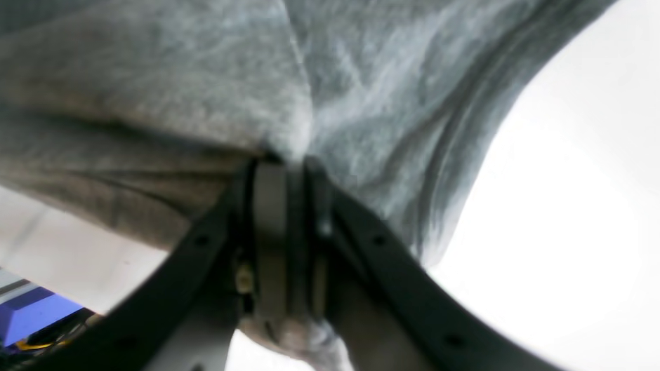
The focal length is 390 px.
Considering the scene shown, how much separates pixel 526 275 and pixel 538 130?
7.6cm

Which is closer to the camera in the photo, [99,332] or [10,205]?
[99,332]

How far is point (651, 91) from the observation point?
20.2 centimetres

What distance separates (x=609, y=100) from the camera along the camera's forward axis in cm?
20.2

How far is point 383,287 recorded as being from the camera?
0.226 feet

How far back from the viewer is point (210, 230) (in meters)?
0.08

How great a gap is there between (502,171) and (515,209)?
0.02 meters

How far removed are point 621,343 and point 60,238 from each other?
0.31m

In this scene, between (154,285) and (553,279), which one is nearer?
(154,285)

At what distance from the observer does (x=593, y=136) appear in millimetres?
204

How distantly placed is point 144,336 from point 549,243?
21.1 cm

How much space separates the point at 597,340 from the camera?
0.717 ft

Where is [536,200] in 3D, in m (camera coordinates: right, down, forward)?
(0.104, 0.008, 0.208)

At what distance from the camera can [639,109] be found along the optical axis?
20.3cm

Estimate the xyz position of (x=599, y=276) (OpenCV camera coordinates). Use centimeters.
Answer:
(14.0, 4.8, 21.4)

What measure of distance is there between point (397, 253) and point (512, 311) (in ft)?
0.56

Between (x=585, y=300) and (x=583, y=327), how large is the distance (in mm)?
15

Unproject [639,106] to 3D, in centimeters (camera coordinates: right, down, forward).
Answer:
(14.9, -3.8, 20.3)

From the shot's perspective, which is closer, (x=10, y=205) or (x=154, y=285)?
(x=154, y=285)

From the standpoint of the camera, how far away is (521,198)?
8.16 inches

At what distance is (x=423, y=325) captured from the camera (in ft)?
0.20
